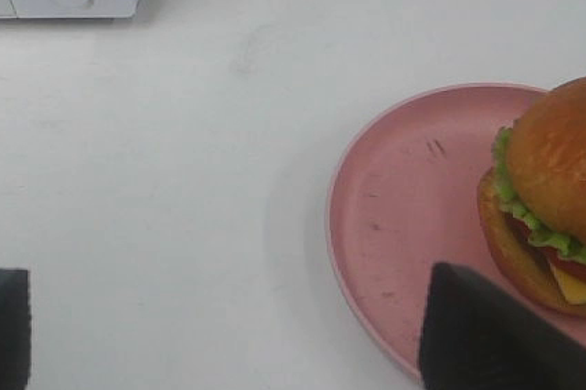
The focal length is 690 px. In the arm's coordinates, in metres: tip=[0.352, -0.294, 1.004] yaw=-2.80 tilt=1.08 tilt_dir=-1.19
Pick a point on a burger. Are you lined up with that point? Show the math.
Burger: pixel (585, 192)
Going straight down, the gripper lands: below the image
Gap right in the image: about 0.157 m
Gap up in the image: about 0.132 m
Image right, in the arm's axes = (cos(yaw), sin(yaw)) = (cos(-2.80), sin(-2.80)) = (-0.942, -0.335)
Image up, in the arm's axes = (-sin(yaw), cos(yaw)) = (0.335, -0.942)
Move = gap right * image right + gap up * image up = 0.157 * (-0.942, -0.335) + 0.132 * (0.335, -0.942) = (-0.104, -0.177) m
Goal = tip + move = (0.352, -0.294) + (-0.104, -0.177) = (0.248, -0.471) m
Distance to move = sqrt((-0.104)^2 + (-0.177)^2) = 0.205 m
Lined up (within 0.02 m)? 0.205 >= 0.02, so no
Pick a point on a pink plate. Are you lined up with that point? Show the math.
Pink plate: pixel (406, 218)
Going straight down, the gripper lands: below the image
Gap right in the image: about 0.093 m
Gap up in the image: about 0.170 m
Image right, in the arm's axes = (cos(yaw), sin(yaw)) = (cos(-2.80), sin(-2.80)) = (-0.942, -0.335)
Image up, in the arm's axes = (-sin(yaw), cos(yaw)) = (0.335, -0.942)
Move = gap right * image right + gap up * image up = 0.093 * (-0.942, -0.335) + 0.170 * (0.335, -0.942) = (-0.031, -0.191) m
Goal = tip + move = (0.352, -0.294) + (-0.031, -0.191) = (0.321, -0.485) m
Distance to move = sqrt((-0.031)^2 + (-0.191)^2) = 0.193 m
Lined up (within 0.02 m)? 0.193 >= 0.02, so no
